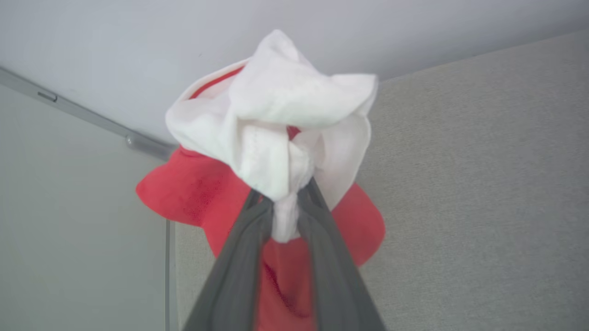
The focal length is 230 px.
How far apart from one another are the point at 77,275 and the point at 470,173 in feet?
2.43

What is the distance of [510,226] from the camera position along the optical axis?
0.28 m

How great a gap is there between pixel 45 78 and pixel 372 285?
2.398 feet

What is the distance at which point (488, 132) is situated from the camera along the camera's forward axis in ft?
1.06

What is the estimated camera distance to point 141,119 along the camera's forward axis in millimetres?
637

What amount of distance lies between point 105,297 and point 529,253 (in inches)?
30.53

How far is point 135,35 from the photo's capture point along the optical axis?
40.2cm

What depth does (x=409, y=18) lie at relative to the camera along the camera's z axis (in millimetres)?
454

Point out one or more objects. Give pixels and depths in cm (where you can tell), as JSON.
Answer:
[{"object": "metal rail", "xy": [138, 140], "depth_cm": 68.5}, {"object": "garment", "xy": [276, 115]}]

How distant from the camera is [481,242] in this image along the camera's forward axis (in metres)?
0.28

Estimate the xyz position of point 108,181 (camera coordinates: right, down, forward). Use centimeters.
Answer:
(-47.4, 6.1, 56.5)

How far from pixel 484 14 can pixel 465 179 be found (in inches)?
16.50

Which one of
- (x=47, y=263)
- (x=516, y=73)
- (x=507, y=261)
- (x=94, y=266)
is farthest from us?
(x=94, y=266)

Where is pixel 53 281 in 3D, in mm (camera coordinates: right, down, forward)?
(-455, 235, 398)

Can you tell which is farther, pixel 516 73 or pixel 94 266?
pixel 94 266

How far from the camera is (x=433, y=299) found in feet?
0.89

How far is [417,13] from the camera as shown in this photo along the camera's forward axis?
0.45 metres

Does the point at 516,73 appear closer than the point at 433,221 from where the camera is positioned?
No
